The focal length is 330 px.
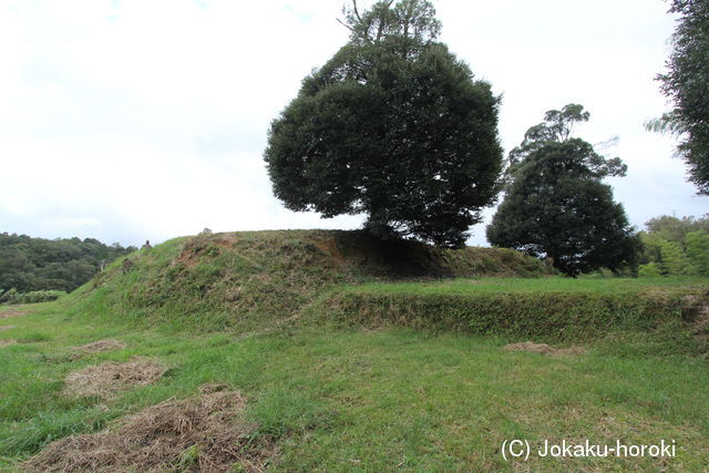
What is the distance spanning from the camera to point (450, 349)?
242 inches

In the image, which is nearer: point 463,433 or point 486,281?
point 463,433

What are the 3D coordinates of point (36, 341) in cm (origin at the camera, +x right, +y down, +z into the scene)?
(-754, 249, 789)

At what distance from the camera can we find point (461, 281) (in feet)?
33.7

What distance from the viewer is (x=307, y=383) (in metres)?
4.67

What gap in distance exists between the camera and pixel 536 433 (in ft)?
10.4

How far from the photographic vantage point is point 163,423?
11.2ft

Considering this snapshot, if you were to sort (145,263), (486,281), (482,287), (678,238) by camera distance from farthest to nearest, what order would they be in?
(678,238) → (145,263) → (486,281) → (482,287)

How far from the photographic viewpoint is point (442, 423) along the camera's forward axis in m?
3.41

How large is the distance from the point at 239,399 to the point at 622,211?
20.8 m

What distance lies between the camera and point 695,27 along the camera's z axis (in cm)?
647

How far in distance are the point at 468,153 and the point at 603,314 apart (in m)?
6.32

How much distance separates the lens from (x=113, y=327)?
9.59 metres

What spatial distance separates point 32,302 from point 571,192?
2964cm

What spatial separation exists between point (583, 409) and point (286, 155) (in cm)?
1047

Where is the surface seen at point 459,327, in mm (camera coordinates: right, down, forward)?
(2243, 1946, 7137)

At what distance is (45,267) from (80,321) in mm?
30379

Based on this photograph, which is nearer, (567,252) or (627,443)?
(627,443)

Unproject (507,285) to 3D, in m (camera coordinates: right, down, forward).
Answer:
(4.01, 1.27, 8.70)

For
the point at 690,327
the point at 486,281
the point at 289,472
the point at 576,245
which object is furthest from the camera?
the point at 576,245

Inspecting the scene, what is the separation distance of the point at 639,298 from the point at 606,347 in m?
1.29

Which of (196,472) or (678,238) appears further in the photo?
(678,238)

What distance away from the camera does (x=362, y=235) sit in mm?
13414
